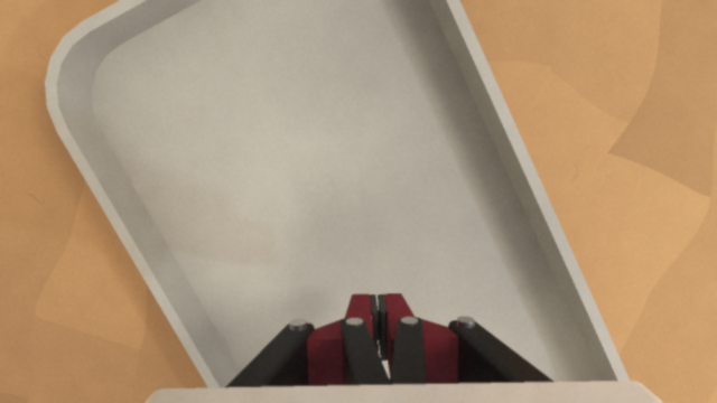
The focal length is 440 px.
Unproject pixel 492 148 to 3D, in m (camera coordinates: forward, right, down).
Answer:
(0.182, 0.056, -0.022)

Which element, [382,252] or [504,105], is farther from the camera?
[382,252]

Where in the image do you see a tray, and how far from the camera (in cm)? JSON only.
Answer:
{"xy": [318, 174], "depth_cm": 18.4}

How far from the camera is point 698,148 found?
0.184m

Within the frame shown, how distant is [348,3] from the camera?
0.174m

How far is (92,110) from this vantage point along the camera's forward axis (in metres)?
0.180

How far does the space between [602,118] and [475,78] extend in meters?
0.062

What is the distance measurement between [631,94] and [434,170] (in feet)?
0.286

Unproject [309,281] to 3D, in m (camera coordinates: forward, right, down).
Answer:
(0.190, -0.021, 0.035)

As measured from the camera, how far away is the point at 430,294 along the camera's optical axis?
191mm

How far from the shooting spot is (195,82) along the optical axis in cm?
17.9

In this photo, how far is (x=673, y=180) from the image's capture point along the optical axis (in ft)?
0.611

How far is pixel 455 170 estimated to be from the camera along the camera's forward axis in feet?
0.601

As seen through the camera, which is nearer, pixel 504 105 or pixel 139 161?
pixel 504 105

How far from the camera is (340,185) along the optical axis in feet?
0.604

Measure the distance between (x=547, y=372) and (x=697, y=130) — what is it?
0.121 meters

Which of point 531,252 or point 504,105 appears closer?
point 504,105

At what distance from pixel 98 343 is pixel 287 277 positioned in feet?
0.304
